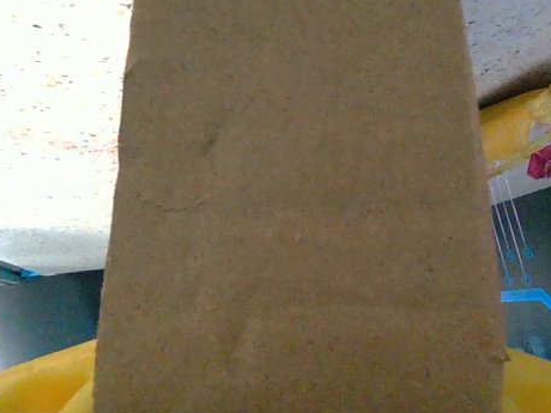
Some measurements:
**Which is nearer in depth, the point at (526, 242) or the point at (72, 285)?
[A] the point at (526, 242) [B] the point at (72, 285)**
A

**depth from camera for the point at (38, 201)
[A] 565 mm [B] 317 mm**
B

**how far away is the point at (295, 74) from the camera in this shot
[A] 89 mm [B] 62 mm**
B

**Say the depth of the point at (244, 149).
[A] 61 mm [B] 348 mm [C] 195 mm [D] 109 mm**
A

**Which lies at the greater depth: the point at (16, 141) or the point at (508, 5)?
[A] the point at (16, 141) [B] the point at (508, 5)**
A

